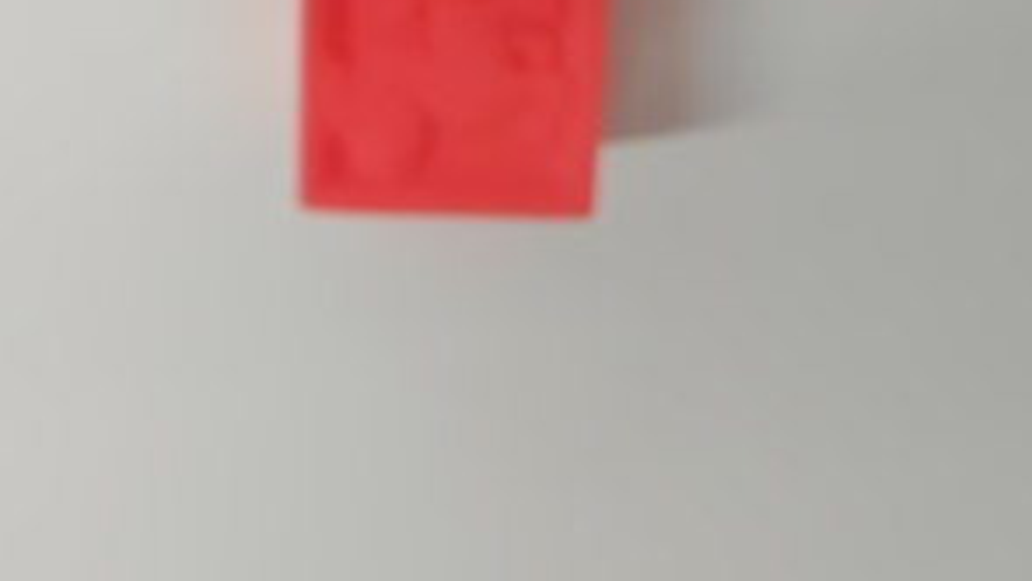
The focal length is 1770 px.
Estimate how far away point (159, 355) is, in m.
0.38
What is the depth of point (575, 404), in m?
0.38
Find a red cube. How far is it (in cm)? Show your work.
Location: (453, 22)
Edges: (305, 43), (602, 54)
Size in the image = sqrt((602 - 305)^2 + (54 - 43)^2) = 297 px
Actual size: about 5.2 cm
Depth = focal length * actual size / size in the image = 1770 * 5.2 / 297 = 31.0 cm
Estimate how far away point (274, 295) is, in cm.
37.6
